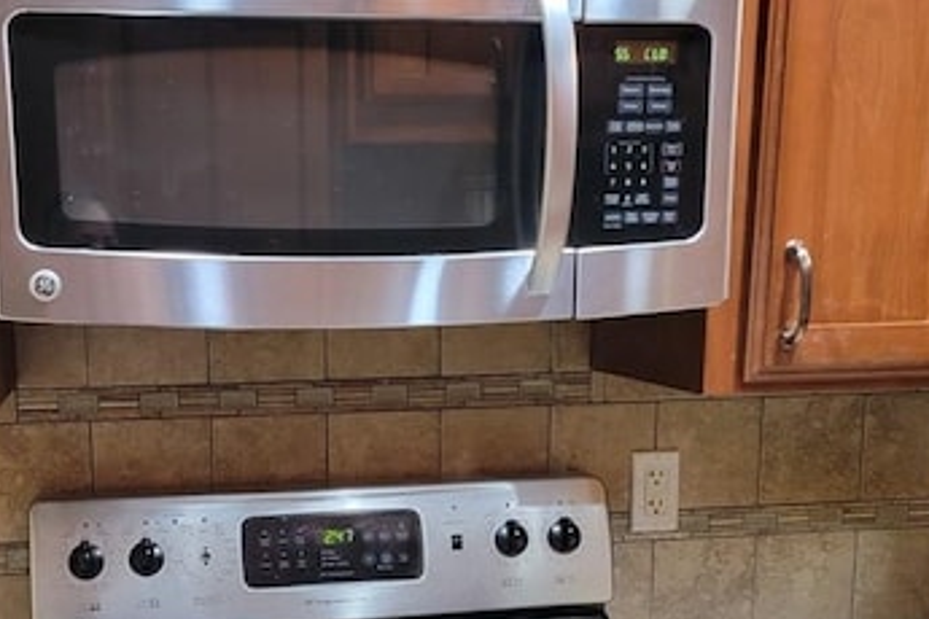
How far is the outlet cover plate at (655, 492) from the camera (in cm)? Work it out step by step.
Edge pixels: (656, 450), (654, 534)
Physical size: about 11.5 cm
Size in the image = sqrt((656 - 654)^2 + (534 - 450)^2) = 84 px
Focal length: about 1180 px
Depth = focal length * physical size / size in the image = 1180 * 11.5 / 84 = 161.5 cm
